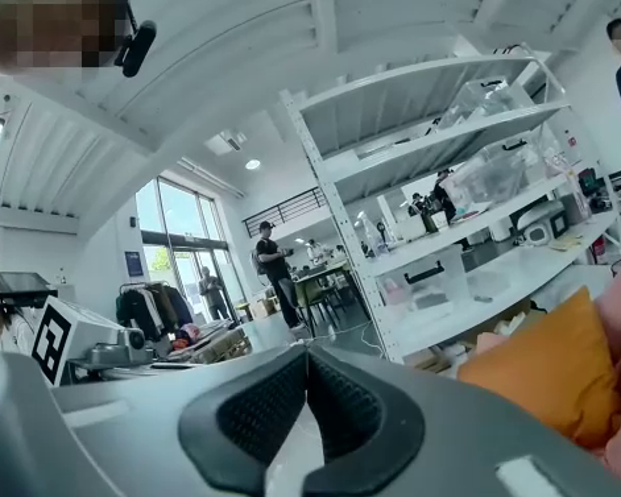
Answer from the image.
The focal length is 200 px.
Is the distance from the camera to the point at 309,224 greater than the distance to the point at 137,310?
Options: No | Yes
Yes

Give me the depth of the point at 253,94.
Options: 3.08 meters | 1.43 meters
1.43 meters

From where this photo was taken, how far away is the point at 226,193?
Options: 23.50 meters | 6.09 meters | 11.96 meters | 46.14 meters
6.09 meters

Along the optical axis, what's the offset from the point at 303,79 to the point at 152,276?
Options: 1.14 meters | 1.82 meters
1.82 meters

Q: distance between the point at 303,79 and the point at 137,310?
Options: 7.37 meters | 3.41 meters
3.41 meters

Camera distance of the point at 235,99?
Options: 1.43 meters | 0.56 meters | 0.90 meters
1.43 meters

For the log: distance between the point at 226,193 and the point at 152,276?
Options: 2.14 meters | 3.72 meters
3.72 meters

